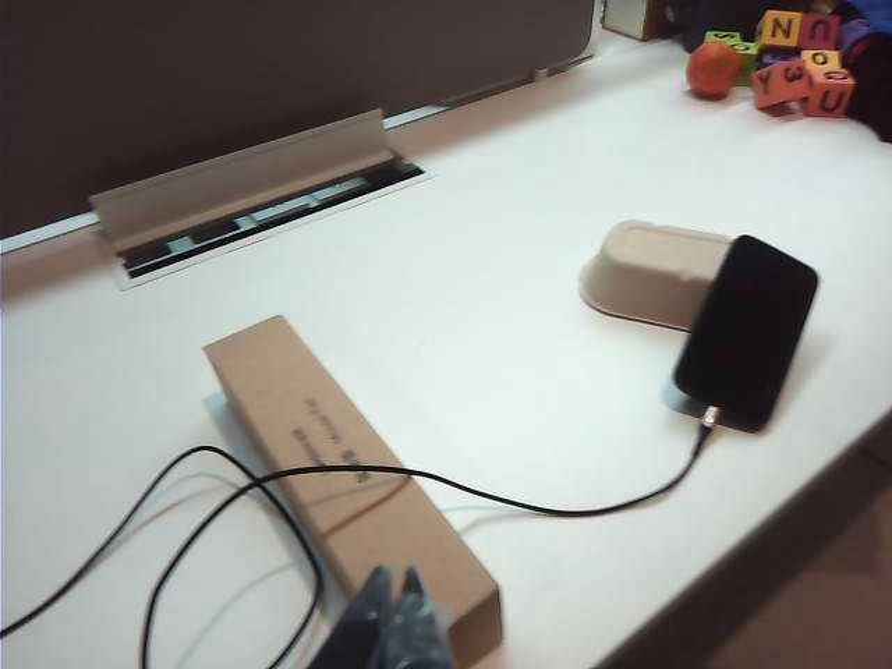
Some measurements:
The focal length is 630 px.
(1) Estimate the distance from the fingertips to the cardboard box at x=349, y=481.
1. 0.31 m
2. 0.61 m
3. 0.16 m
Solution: 1
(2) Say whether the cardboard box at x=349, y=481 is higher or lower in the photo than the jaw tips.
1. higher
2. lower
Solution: 1
